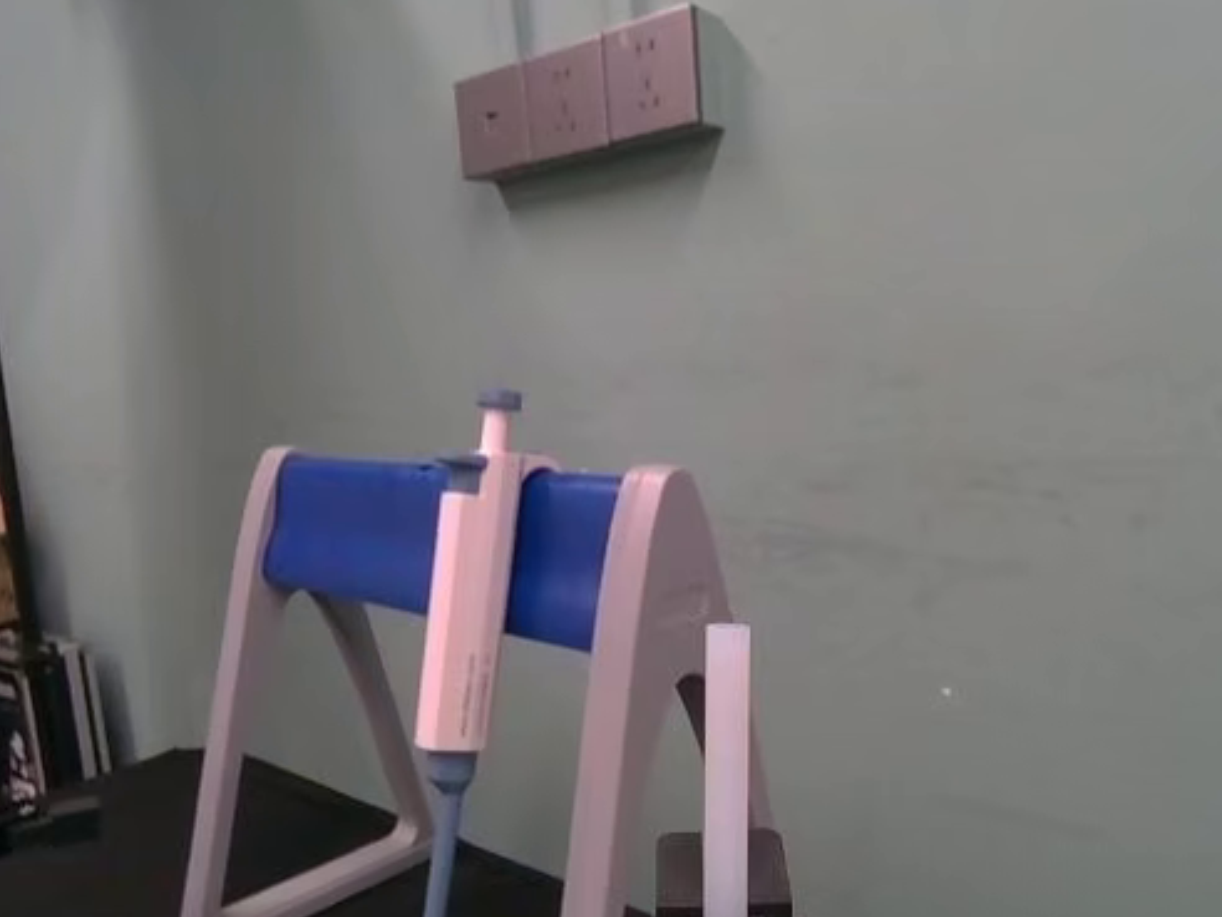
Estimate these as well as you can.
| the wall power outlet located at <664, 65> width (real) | 89 millimetres |
